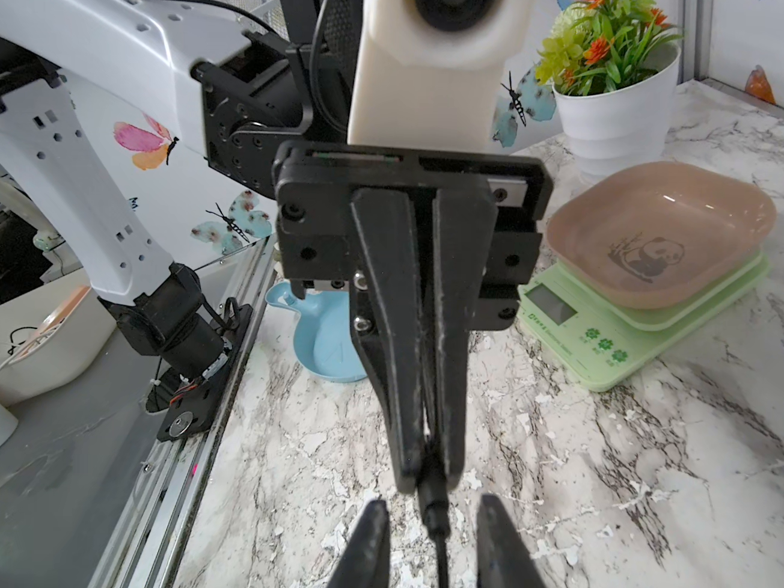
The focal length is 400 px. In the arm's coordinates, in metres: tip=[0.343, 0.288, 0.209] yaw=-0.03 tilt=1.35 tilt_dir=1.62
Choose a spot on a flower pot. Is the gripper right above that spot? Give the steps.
Flower pot: at (617, 122)
Going straight down, the gripper lands at: (423, 523)
Error right in the image ≈ 0.174 m
Error up in the image ≈ 0.394 m
Image right, in the arm's axes = (cos(yaw), sin(yaw)) = (cos(-0.03), sin(-0.03)) = (1.000, -0.030)
Image up, in the arm's axes = (-sin(yaw), cos(yaw)) = (0.030, 1.000)
Move = error right × image right + error up × image up = 0.174 × (1.000, -0.030) + 0.394 × (0.030, 1.000) = (0.186, 0.389) m
Goal = tip + move = (0.343, 0.288) + (0.186, 0.389) = (0.529, 0.677) m
Length of the move = √(0.186² + 0.389²) = 0.431 m
Lined up (within 0.02 m)? 0.431 ≥ 0.02, so no
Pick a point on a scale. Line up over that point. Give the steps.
Scale: at (590, 335)
Going straight down, the gripper lands at: (423, 523)
Error right in the image ≈ 0.083 m
Error up in the image ≈ 0.197 m
Image right, in the arm's axes = (cos(yaw), sin(yaw)) = (cos(-0.03), sin(-0.03)) = (1.000, -0.030)
Image up, in the arm's axes = (-sin(yaw), cos(yaw)) = (0.030, 1.000)
Move = error right × image right + error up × image up = 0.083 × (1.000, -0.030) + 0.197 × (0.030, 1.000) = (0.089, 0.195) m
Goal = tip + move = (0.343, 0.288) + (0.089, 0.195) = (0.432, 0.483) m
Length of the move = √(0.089² + 0.195²) = 0.214 m
Lined up before moving (within 0.02 m)? 0.214 ≥ 0.02, so no
